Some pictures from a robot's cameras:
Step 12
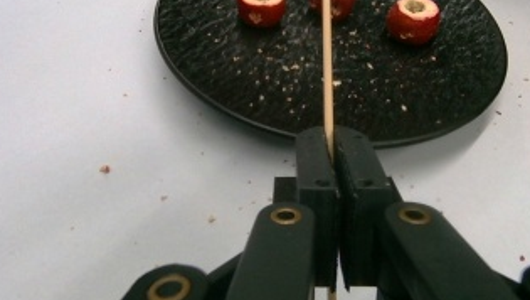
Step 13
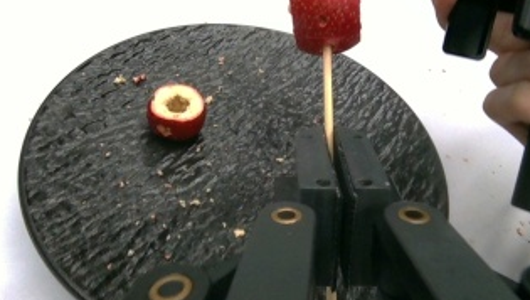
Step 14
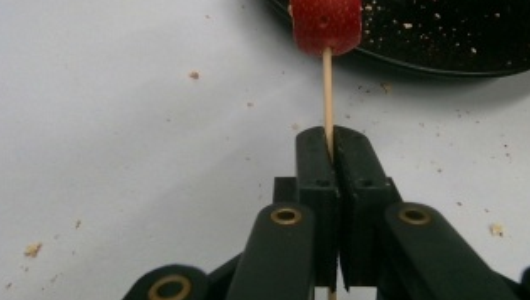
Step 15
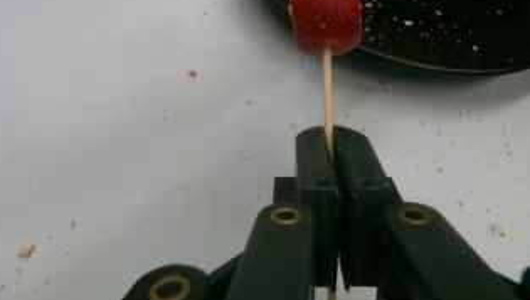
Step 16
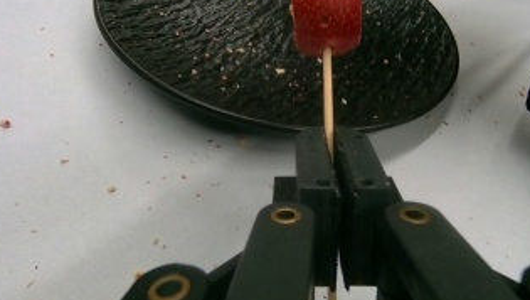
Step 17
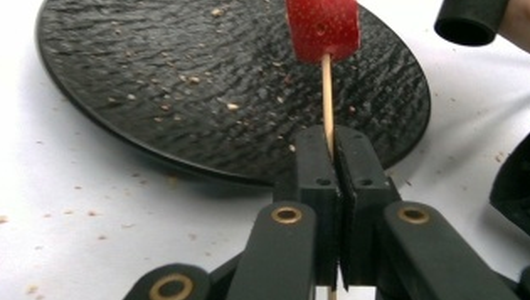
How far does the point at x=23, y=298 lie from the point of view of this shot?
Looks like 11.5 centimetres.
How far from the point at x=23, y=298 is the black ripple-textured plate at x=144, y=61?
Approximately 11.1 centimetres.
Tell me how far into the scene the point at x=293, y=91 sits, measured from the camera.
Depth: 19.8 centimetres.
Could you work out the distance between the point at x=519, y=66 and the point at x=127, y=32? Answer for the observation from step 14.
It comes to 20.1 centimetres.
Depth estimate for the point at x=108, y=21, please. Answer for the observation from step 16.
Estimated at 17.7 centimetres.
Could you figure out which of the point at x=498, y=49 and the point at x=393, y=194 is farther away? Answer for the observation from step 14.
The point at x=498, y=49, I'd say.
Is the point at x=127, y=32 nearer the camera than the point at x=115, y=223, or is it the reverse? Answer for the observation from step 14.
The point at x=115, y=223, by the look of it.
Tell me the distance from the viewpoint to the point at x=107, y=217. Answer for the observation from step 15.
Roughly 13.6 centimetres.
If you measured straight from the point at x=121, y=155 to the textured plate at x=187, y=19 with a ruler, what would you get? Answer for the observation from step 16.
My estimate is 9.2 centimetres.
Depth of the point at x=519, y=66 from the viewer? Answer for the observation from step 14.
The point at x=519, y=66 sits about 17.0 centimetres away.
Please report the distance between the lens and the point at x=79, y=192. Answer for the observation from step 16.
I'd estimate 14.4 centimetres.
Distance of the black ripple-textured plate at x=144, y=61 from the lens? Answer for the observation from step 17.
It's roughly 18.3 centimetres from the lens.
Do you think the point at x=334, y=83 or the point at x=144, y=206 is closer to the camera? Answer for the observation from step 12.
The point at x=144, y=206, I think.
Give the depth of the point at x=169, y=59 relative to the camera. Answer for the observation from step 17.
Depth: 19.0 centimetres.
